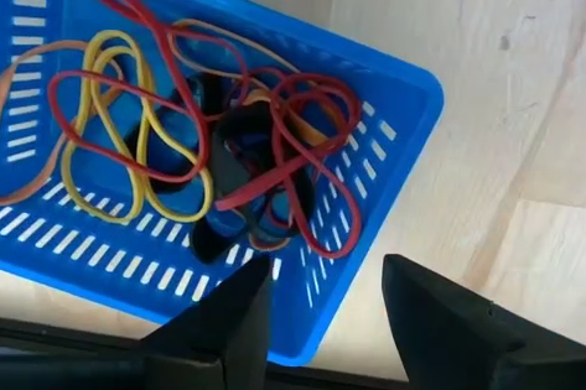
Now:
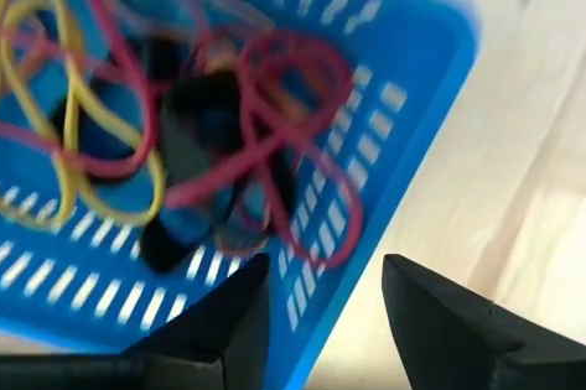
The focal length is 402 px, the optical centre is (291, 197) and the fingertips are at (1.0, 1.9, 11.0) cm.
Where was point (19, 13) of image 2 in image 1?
[106, 58]
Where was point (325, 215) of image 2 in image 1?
[335, 219]
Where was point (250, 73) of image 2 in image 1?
[280, 106]
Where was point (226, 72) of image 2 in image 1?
[261, 104]
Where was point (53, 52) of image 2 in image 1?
[131, 88]
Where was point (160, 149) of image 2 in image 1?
[209, 165]
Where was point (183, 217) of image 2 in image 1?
[225, 218]
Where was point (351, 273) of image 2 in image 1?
[352, 263]
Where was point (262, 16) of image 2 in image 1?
[288, 64]
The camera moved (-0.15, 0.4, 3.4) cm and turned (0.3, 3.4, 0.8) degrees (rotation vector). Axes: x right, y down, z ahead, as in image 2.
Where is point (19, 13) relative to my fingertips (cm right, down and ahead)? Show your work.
Same point in image 1: (106, 58)
Lens distortion: small
With the camera's turn undone = (106, 58) rotated by (-0.3, -3.4, -0.8) degrees = (75, 59)
Shift in x = 75 − 19 = 56 px
Pixels from centre = 75 − 291 = -216 px
Depth = (focal length × move right − pixels from centre × move ahead) / shift = (402 × (-0.15) − (-216) × 3.4) / 56 = (-60.3 − (-734.4)) / 56 = 674.1 / 56 = 12.0 cm
Right of the camera ≈ -8.3 cm
Down from the camera ≈ -5.6 cm
From the fingertips = (right, down, depth) − fingertips = (-8.3, -5.6, 12.0) − (1.0, 1.9, 11.0) = (-9.3, -7.5, 1.0) cm
Would the fingertips close on that exact spot? no
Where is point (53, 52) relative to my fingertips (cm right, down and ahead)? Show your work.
Same point in image 1: (131, 88)
Lens distortion: small
With the camera's turn undone = (131, 88) rotated by (-0.3, -3.4, -0.8) degrees = (101, 90)
Shift in x = 101 − 53 = 48 px
Pixels from centre = 101 − 291 = -190 px
Depth = (focal length × move right − pixels from centre × move ahead) / shift = (402 × (-0.15) − (-190) × 3.4) / 48 = (-60.3 − (-646)) / 48 = 585.7 / 48 = 12.2 cm
Right of the camera = (x − centre x) × depth / focal length = (53 − 291) × 12.2 / 402 = -7.2 cm
Down from the camera = (y − centre y) × depth / focal length = (52 − 197) × 12.2 / 402 = -4.4 cm
From the fingertips = (right, down, depth) − fingertips = (-7.2, -4.4, 12.2) − (1.0, 1.9, 11.0) = (-8.2, -6.3, 1.2) cm
Would the fingertips close on that exact spot? no
